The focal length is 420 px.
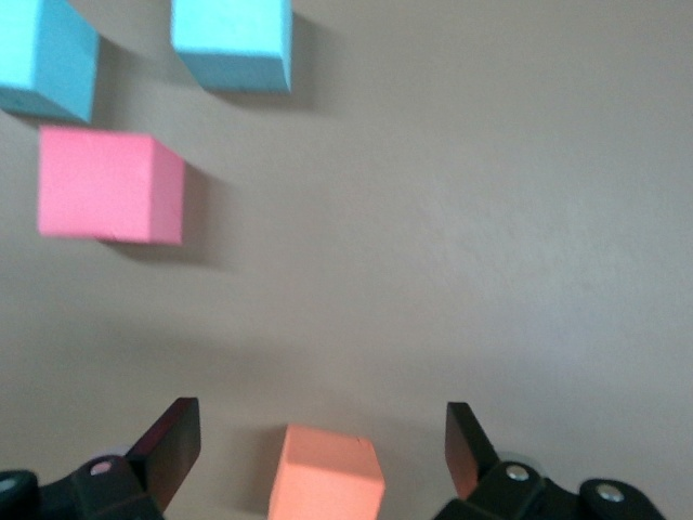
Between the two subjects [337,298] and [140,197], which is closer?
[140,197]

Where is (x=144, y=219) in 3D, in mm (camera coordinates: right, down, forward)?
(-115, -25, 234)

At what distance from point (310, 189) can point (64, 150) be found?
0.483 feet

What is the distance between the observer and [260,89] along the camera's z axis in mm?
292

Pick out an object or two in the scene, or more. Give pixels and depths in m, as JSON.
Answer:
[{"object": "orange block", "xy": [325, 477], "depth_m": 0.249}]

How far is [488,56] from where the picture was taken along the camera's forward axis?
1.005 ft

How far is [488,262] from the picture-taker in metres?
0.312

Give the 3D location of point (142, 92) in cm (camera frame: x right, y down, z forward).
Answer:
(-14.4, -11.9, 28.8)

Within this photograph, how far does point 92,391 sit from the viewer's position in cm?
29.2

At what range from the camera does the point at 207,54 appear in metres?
0.240

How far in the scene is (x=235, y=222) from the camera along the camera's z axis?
0.296 metres

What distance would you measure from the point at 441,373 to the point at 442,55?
0.764 feet

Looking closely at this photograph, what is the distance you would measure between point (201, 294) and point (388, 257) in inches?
5.33

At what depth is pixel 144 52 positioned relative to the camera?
0.287 metres

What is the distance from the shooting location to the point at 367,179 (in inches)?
11.91

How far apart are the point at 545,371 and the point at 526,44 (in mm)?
245

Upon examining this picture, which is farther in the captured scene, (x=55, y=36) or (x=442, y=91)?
(x=442, y=91)

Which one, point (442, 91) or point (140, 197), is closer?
point (140, 197)
